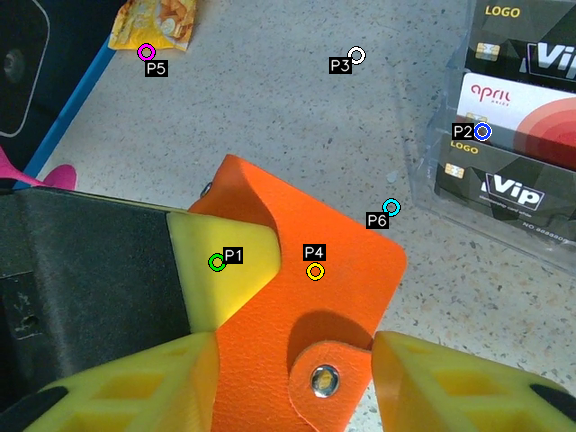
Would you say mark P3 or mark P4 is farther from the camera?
Mark P3.
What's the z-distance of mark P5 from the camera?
46.7 cm.
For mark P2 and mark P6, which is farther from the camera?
Farther: mark P6
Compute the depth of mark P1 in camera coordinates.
I'd estimate 9.4 cm.
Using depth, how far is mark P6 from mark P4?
About 15.3 cm apart.
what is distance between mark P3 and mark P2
I get 15.8 cm.
